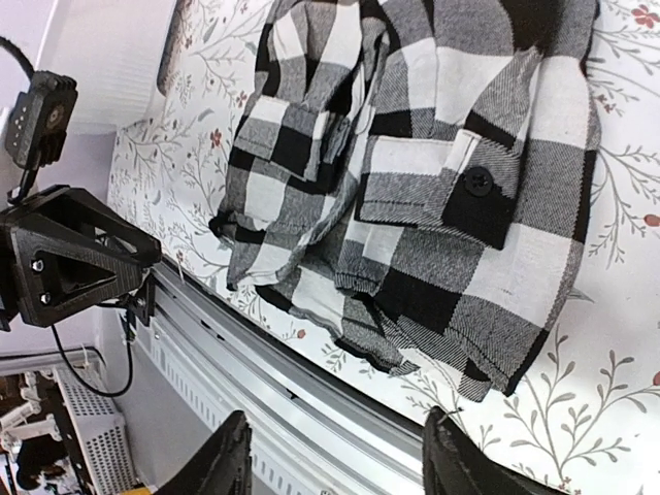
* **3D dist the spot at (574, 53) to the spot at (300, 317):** 20.4 cm
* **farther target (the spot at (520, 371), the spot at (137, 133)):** the spot at (137, 133)
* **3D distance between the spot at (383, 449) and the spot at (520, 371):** 11.2 cm
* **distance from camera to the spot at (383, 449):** 19.5 cm
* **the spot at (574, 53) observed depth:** 10.5 cm
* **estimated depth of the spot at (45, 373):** 52.9 cm
